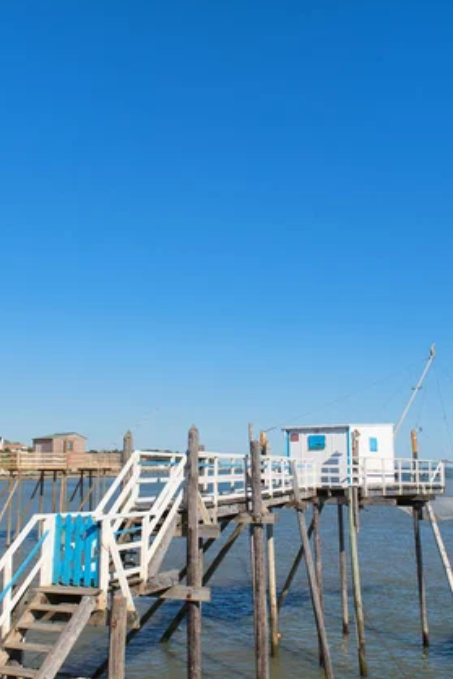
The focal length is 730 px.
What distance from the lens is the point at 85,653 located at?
1721 centimetres

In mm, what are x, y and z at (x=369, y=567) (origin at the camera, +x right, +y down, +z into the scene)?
(6752, 10858, 34444)

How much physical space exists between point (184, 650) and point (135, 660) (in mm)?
1378

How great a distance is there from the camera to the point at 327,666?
14331mm

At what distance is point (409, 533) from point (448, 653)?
36.4m

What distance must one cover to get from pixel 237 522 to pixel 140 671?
16.0 feet

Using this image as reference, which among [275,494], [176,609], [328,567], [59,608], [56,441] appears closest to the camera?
[59,608]

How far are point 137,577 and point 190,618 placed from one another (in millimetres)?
1546

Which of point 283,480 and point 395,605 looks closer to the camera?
point 283,480

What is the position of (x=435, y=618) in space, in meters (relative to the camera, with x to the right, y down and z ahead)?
(6.71, 8.98, 23.37)

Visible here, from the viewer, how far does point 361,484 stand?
19.5 m

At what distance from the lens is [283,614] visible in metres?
22.9

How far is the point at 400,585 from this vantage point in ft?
96.0

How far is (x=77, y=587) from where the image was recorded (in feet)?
33.8

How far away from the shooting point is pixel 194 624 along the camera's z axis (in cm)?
1189

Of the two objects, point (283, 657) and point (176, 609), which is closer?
point (283, 657)

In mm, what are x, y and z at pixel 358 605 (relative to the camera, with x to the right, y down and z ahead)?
(3282, 6667, 18185)

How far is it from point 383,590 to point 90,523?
20.7 m

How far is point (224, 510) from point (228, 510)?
115 millimetres

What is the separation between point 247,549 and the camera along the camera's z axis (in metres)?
42.0

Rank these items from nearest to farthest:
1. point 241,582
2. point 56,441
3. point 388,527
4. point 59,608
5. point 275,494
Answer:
point 59,608
point 275,494
point 241,582
point 388,527
point 56,441

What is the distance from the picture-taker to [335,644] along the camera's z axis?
19956 mm

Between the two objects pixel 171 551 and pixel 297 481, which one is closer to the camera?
pixel 297 481
